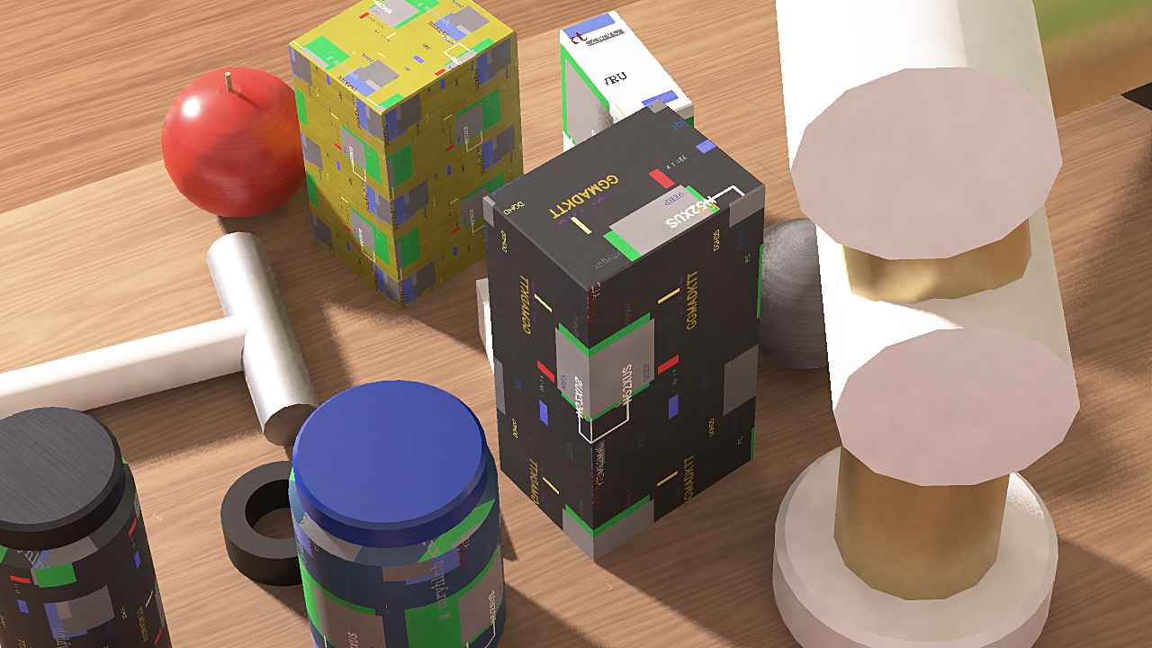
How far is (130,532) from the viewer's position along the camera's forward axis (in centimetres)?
96.5

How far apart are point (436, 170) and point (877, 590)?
10.89 inches

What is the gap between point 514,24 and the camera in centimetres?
250.6

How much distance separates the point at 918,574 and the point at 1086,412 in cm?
16.3

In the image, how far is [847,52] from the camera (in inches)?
32.92

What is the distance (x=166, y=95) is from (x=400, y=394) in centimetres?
147.8

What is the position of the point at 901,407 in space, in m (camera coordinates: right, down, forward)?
(0.116, 0.030, 0.938)

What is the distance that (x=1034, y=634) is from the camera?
1.06 m

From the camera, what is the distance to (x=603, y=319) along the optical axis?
100.2 cm

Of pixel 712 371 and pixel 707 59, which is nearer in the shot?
pixel 712 371

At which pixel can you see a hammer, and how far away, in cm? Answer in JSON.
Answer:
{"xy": [192, 354], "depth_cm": 116.0}

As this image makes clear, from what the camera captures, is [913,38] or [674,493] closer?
[913,38]

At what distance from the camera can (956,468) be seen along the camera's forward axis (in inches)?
37.91

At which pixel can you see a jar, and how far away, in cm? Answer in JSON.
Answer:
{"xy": [398, 521], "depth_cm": 98.1}

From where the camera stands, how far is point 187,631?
108.6 centimetres

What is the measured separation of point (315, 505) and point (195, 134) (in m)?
0.28

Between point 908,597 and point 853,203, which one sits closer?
point 853,203

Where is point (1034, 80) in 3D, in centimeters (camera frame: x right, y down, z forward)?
(14.6, -7.7, 83.7)

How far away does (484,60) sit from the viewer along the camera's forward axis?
1.14 m
